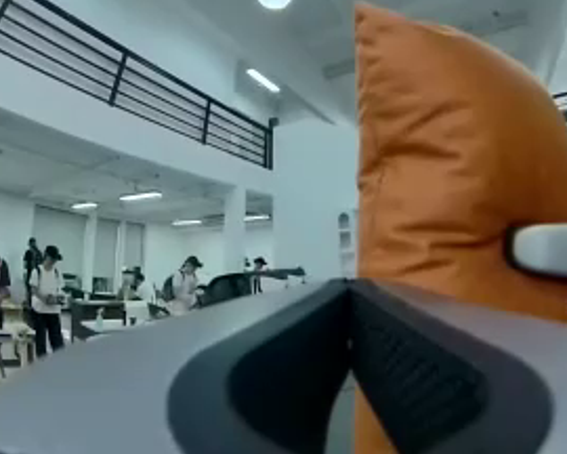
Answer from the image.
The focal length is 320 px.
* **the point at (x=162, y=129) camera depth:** 3.88 m
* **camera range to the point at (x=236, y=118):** 5.37 m
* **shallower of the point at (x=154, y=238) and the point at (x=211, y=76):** The point at (x=211, y=76)
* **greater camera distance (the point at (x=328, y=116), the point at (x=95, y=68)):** The point at (x=328, y=116)
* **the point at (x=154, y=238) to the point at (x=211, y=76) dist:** 5.53 m
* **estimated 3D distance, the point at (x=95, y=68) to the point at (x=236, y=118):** 2.57 m
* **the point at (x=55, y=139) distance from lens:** 3.12 m
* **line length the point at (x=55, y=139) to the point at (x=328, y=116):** 6.21 m
